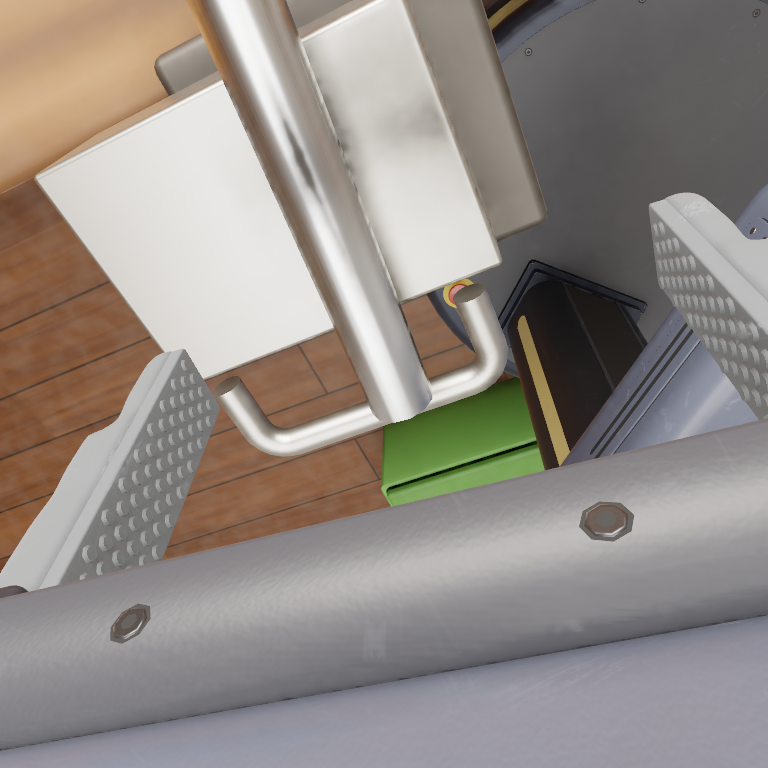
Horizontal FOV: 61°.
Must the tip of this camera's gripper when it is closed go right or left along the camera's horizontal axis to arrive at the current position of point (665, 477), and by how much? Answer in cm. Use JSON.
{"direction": "right", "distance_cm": 2.0}

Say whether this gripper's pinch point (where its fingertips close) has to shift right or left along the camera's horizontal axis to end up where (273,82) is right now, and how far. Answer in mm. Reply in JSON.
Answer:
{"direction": "left", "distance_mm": 35}

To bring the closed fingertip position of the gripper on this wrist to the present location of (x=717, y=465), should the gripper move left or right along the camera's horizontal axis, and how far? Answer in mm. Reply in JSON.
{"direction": "right", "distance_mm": 24}

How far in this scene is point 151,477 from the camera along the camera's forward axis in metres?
0.133

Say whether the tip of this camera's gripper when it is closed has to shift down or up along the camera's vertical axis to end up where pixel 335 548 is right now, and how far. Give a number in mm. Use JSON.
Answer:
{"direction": "down", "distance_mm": 33}

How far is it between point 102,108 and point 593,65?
2.107 ft

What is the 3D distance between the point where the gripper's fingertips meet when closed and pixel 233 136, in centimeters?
9.3

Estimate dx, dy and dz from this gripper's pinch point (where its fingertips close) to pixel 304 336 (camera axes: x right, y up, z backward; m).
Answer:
(-0.036, 0.002, -0.086)

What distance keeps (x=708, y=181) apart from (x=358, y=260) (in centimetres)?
79.5

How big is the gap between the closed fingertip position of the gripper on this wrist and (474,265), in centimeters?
7.8

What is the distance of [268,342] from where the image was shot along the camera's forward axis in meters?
0.243

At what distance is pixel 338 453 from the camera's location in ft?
4.725

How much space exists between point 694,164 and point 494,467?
579 mm

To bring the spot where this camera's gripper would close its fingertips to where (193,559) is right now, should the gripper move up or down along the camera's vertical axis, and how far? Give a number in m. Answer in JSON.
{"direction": "down", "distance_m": 0.036}

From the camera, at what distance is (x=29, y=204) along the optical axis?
3.713ft

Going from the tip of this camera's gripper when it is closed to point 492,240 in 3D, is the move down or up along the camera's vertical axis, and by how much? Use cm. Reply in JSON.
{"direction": "up", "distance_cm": 3.2}

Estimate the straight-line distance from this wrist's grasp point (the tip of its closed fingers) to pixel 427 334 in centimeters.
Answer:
111.6

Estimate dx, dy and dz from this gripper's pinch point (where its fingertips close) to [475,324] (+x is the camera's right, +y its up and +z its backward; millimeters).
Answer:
(26, 5, -76)

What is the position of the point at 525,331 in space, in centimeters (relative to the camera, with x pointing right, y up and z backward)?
(18.7, 6.9, -86.3)

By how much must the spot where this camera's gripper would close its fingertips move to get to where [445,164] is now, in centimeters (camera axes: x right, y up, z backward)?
(1.3, 5.3, -5.0)
